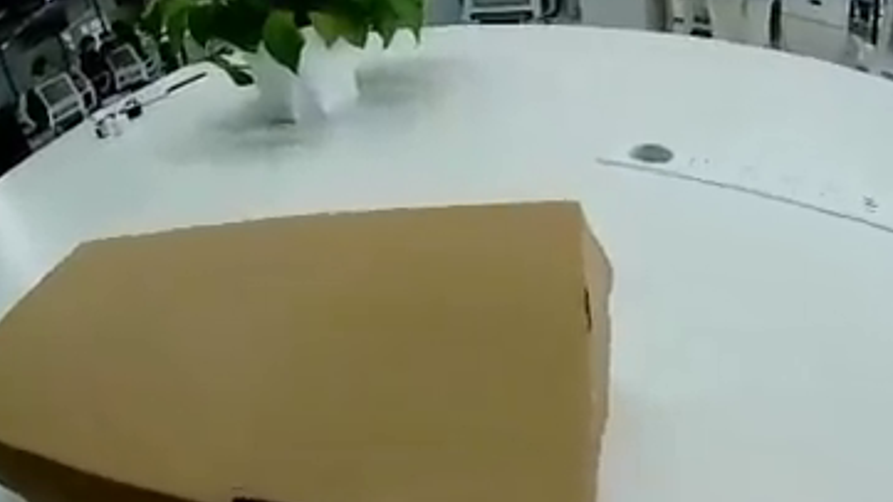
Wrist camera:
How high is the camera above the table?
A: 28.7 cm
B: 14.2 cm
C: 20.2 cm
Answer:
C
